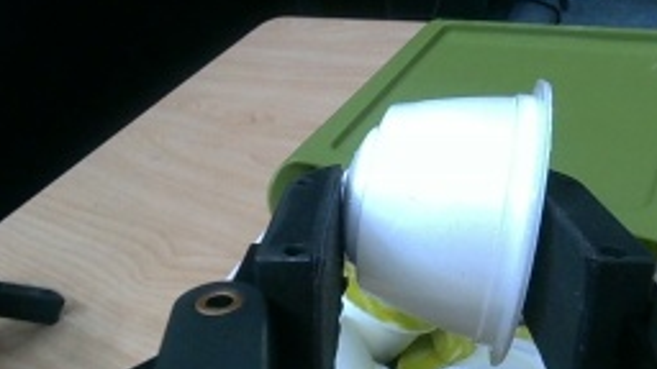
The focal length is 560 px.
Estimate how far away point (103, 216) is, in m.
0.448
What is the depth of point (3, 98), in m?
0.988
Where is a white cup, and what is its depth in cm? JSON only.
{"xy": [447, 170], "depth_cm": 8.9}
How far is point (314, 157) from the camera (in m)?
0.214
